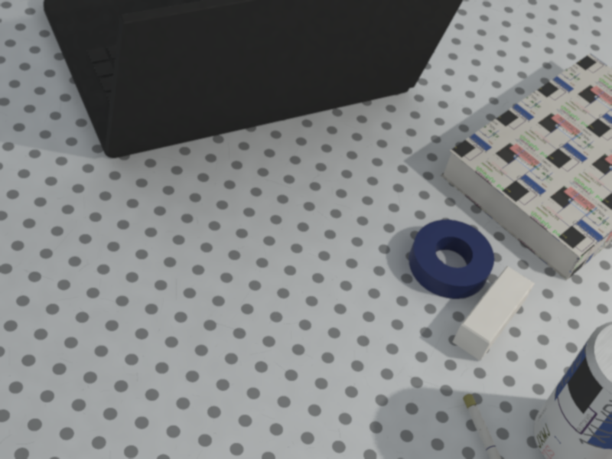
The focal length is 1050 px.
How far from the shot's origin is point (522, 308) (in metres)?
0.870

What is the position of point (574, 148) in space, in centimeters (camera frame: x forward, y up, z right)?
(94.6, 7.4, 24.2)

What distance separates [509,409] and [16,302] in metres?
0.388

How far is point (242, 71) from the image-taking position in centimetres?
85.3

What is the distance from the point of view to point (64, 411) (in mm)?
754

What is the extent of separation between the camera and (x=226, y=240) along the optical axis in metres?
0.868

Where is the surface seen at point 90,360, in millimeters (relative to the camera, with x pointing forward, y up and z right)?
(782, -98, -161)

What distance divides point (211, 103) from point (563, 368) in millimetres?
362

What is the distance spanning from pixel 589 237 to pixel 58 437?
0.460 m

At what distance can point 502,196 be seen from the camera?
0.903 metres

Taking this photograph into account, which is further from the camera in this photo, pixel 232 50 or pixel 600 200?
pixel 600 200

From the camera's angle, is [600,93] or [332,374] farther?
[600,93]

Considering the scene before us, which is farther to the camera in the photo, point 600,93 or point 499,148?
point 600,93

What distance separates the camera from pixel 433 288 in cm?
86.1

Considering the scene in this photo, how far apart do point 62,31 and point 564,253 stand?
0.498 meters

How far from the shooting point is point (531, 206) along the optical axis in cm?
89.4

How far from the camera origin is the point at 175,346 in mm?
800
